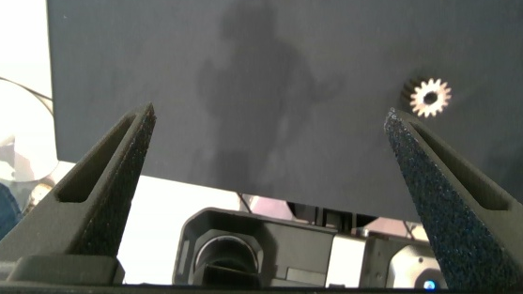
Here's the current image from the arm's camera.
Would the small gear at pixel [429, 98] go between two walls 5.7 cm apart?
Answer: Yes.
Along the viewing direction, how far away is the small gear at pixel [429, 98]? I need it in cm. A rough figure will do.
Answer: 33
